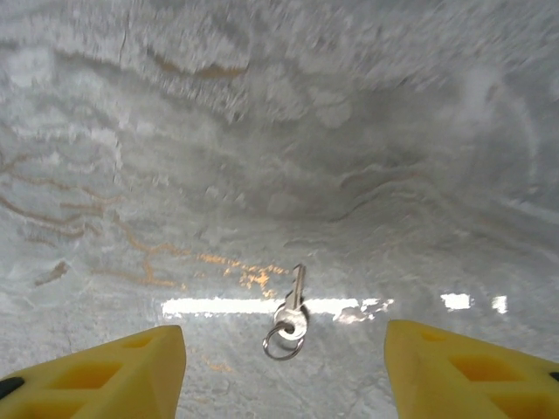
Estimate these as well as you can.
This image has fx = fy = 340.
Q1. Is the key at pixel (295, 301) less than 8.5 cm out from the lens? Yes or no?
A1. no

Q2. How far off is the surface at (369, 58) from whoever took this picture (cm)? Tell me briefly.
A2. Close to 11.2 cm.

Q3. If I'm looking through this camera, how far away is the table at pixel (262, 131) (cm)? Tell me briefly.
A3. I'd estimate 12.5 cm.

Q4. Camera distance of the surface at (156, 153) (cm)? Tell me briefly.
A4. Somewhere near 13.6 cm.

